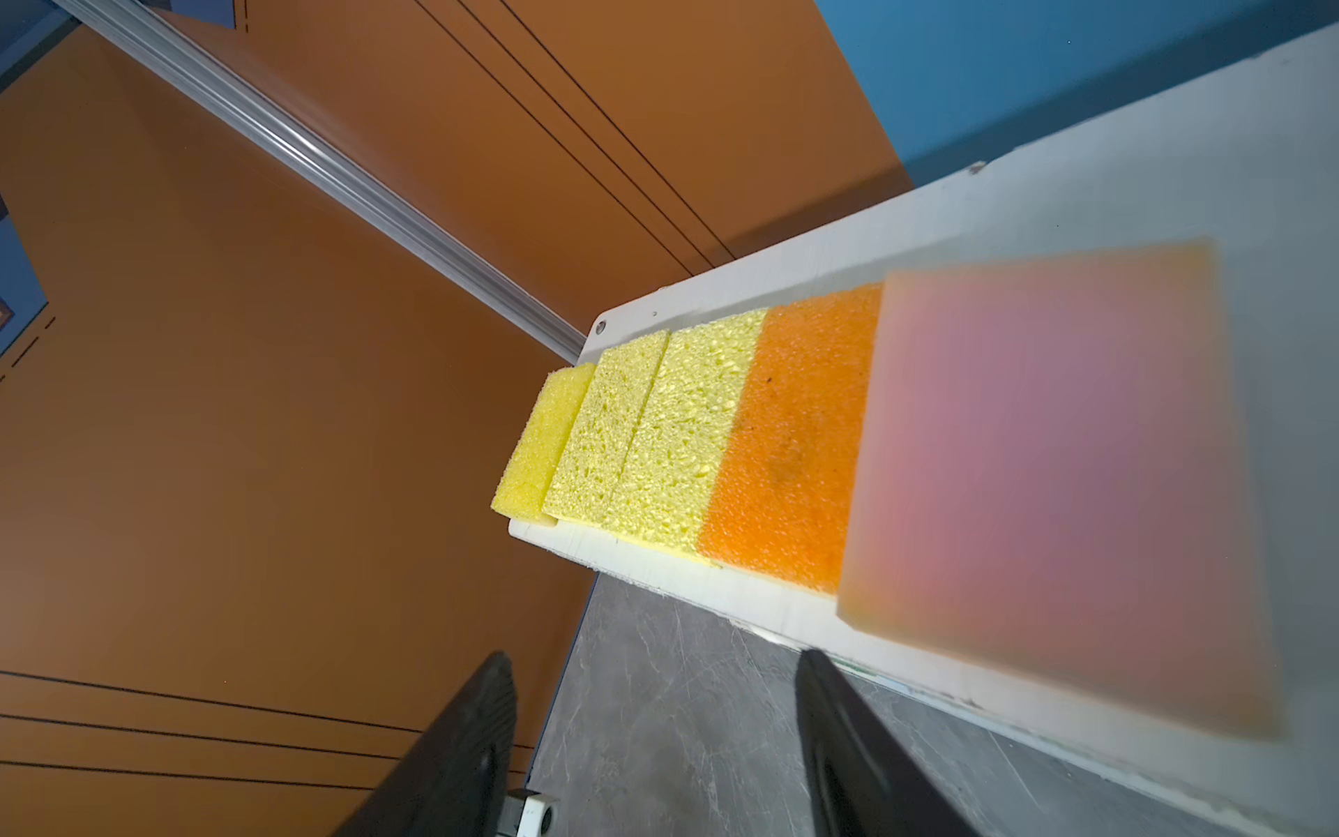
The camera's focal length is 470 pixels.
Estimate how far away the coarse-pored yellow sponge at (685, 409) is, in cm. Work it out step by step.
Physical size ≈ 12.0 cm
Opposite edges: (650, 546), (709, 322)
Size in the image = √((709 − 650)² + (546 − 322)²) = 232 px
Depth = focal length × physical size ÷ size in the image = 470 × 12.0 ÷ 232 = 24.3 cm
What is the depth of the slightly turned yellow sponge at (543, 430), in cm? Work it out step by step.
Physical size ≈ 11.8 cm
Opposite edges: (521, 519), (560, 369)
Size in the image = √((560 − 521)² + (519 − 369)²) = 155 px
Depth = focal length × physical size ÷ size in the image = 470 × 11.8 ÷ 155 = 35.8 cm
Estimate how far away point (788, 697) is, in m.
0.504
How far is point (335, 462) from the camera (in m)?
0.658
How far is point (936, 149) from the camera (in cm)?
37.7
